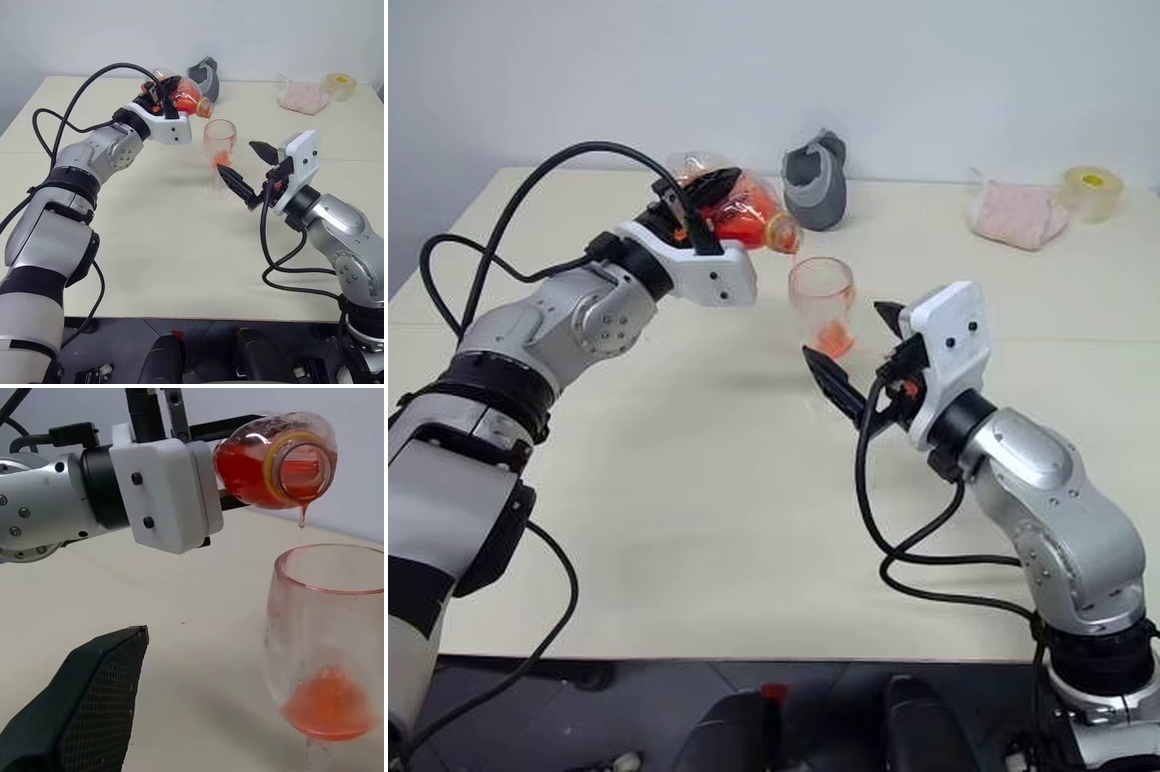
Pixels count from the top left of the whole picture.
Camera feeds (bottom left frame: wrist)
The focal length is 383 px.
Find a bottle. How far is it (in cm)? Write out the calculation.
Position in the image: (277, 462)
Edges: (272, 416), (279, 509)
Apparent size = √((279 - 272)² + (509 - 416)²) = 93 px
Real size ≈ 4.7 cm
Depth = focal length · real size / apparent size = 383 · 4.7 / 93 = 19.4 cm
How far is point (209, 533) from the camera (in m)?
0.182
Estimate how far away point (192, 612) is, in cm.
46.7
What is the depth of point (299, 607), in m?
0.164
